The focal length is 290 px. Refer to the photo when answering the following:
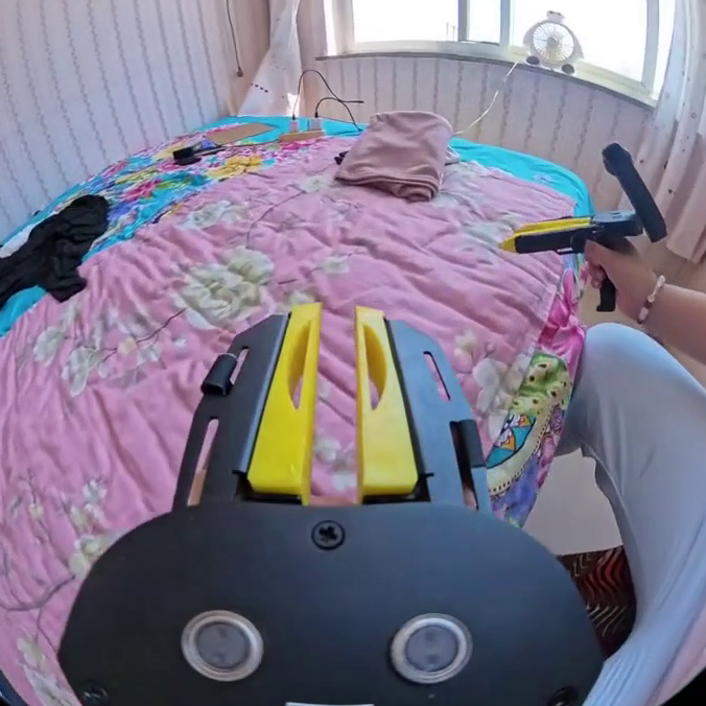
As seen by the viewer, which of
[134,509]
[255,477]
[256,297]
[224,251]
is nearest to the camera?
[255,477]

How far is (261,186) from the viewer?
0.652 m

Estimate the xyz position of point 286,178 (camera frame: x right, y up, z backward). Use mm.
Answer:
(-178, 462, -678)

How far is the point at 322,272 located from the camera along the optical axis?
436mm

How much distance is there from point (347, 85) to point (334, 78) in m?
0.117

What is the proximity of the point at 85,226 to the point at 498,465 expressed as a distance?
112.0cm

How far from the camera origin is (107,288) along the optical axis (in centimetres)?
43.8

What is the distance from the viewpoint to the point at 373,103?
1.398 m

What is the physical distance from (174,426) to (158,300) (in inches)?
9.71

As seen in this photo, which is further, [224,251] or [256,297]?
[224,251]

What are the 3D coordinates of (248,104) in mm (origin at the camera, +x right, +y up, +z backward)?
(-672, 1551, -1352)

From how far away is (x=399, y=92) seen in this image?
4.116 feet

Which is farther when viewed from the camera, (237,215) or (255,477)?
(237,215)

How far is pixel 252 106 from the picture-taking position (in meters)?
1.367

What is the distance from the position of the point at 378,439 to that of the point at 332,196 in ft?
2.120

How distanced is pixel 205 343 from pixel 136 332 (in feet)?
0.461

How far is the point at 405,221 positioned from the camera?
20.37 inches

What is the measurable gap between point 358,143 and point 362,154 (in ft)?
0.177

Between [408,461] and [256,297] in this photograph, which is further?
[256,297]

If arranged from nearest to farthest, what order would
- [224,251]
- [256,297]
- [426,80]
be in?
[256,297] < [224,251] < [426,80]

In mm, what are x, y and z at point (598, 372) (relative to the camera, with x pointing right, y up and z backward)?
(343, -42, -330)

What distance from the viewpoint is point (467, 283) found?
0.411 m

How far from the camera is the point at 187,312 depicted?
16.46 inches
